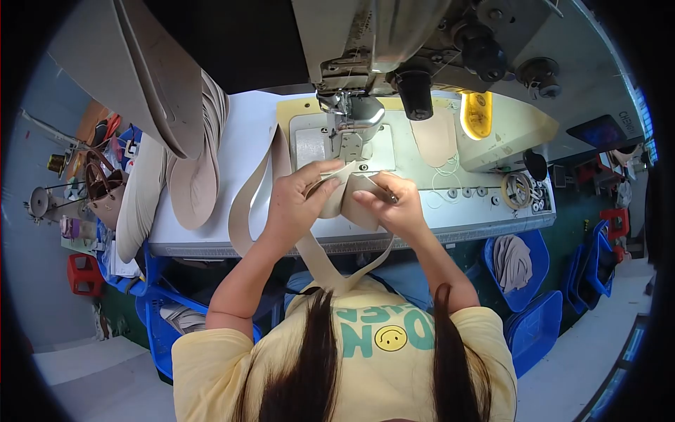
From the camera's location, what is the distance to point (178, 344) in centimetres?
20.6

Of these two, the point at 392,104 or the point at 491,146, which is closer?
the point at 491,146

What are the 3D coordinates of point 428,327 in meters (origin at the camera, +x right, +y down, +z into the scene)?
(0.117, 0.139, 0.220)

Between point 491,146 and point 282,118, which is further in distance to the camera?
point 282,118

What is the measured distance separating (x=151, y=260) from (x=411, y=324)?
632 mm

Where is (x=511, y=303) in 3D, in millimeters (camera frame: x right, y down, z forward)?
(1084, 543, 892)

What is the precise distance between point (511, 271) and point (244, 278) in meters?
1.421

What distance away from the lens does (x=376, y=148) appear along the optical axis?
41.1 cm

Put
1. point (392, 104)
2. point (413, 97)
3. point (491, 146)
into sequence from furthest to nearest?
point (392, 104) > point (491, 146) > point (413, 97)

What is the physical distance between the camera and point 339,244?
41.8 cm

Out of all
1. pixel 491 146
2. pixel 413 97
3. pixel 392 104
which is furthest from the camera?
pixel 392 104

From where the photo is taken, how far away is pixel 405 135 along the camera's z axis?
1.369 ft

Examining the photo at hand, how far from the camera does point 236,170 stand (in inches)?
17.73

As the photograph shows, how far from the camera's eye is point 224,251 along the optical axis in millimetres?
428

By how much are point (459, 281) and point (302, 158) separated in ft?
1.217

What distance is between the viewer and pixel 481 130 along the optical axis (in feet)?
0.491

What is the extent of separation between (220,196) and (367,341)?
0.409 metres

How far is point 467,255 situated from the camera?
1124 mm

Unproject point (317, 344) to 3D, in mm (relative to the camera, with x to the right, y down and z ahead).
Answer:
(-16, 137, 197)

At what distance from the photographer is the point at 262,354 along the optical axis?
0.187 meters

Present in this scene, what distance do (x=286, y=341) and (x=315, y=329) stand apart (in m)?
0.036

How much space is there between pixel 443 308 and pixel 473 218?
25.5cm
